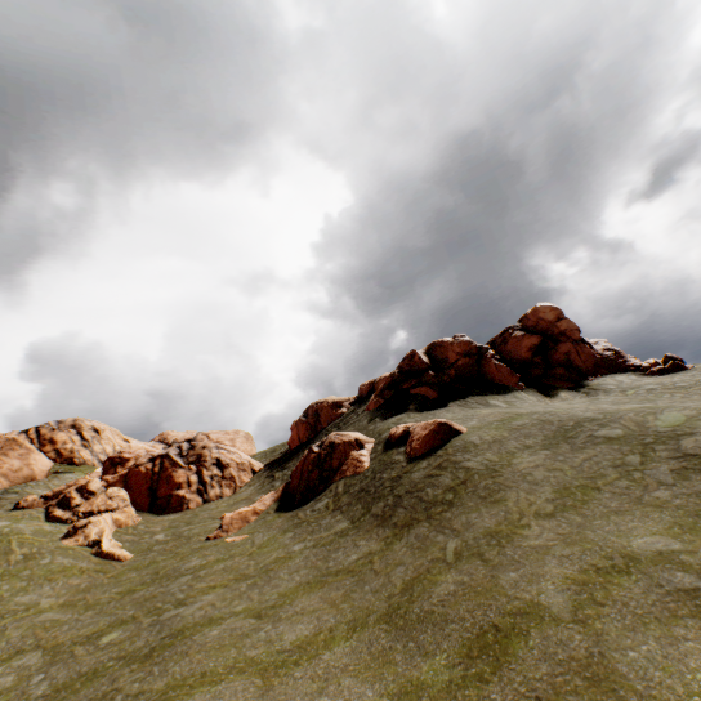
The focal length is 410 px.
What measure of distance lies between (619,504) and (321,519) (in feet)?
40.1

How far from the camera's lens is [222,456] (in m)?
36.0

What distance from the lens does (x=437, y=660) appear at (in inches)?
330

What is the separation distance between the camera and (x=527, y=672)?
24.1 ft

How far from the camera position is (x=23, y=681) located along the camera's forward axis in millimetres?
12362

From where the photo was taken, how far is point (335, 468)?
2378 cm

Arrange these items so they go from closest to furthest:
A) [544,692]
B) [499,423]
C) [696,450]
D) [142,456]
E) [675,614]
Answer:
[544,692]
[675,614]
[696,450]
[499,423]
[142,456]

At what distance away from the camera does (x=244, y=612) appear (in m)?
12.7

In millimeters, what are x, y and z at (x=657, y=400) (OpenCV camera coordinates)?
(17556, 2926, 22449)

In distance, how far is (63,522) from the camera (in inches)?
1013

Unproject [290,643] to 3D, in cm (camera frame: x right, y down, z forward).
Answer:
(-145, 733, 1043)

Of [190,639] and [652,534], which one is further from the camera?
[190,639]

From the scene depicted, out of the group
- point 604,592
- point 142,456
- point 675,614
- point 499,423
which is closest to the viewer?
point 675,614

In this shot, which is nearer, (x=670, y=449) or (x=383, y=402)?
(x=670, y=449)

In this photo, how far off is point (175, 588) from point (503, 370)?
77.1 ft

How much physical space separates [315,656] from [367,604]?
1.98 metres

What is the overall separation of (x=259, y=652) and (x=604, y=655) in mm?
7721

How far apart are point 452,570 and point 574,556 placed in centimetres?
314

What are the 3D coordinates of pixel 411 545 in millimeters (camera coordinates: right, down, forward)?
(2042, 6417, 13390)

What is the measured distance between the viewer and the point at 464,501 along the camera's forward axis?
14689mm

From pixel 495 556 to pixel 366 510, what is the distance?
7290 mm

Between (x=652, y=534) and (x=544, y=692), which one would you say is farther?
(x=652, y=534)

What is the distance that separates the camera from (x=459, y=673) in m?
7.79
